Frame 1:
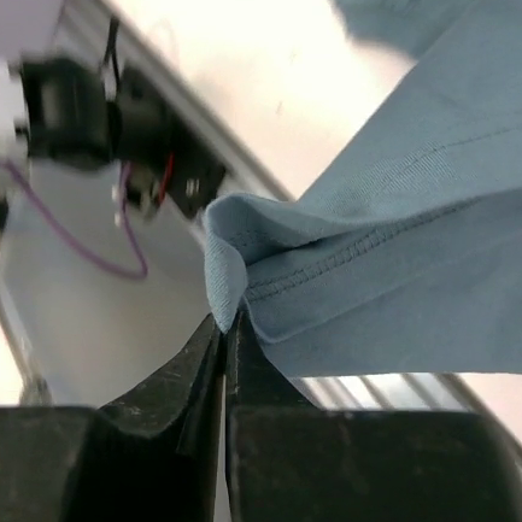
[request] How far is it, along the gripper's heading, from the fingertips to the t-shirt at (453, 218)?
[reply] Approximately 0.079 m
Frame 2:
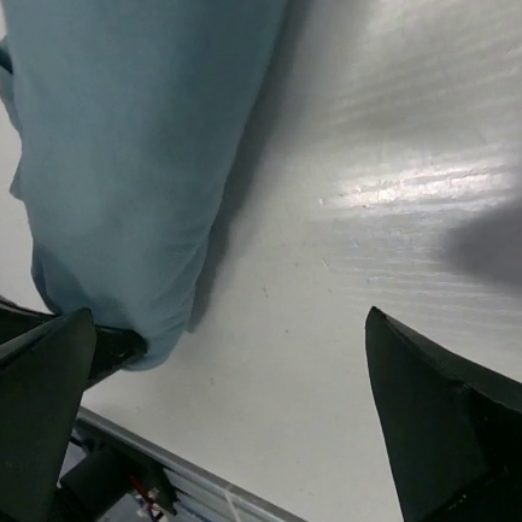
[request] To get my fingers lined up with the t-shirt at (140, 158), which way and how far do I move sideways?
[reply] Left: 0.032 m
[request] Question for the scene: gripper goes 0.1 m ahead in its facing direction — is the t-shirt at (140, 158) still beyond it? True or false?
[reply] False
